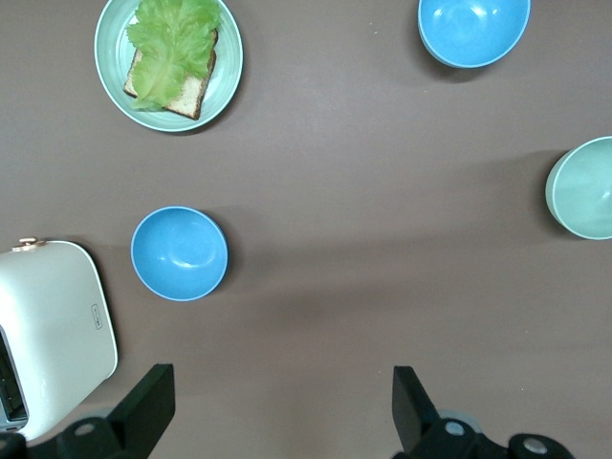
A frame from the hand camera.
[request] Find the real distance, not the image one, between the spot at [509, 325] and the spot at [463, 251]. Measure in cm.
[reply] Roughly 14.3cm.
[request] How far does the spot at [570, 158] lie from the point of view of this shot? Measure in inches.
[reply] 19.9in.
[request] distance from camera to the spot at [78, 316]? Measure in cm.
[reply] That's 50.5cm.
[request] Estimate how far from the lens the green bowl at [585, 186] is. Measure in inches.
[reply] 20.7in from the camera.
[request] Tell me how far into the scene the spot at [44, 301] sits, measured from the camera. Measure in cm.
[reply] I'd estimate 45.3cm.
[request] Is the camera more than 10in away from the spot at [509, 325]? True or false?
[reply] True.
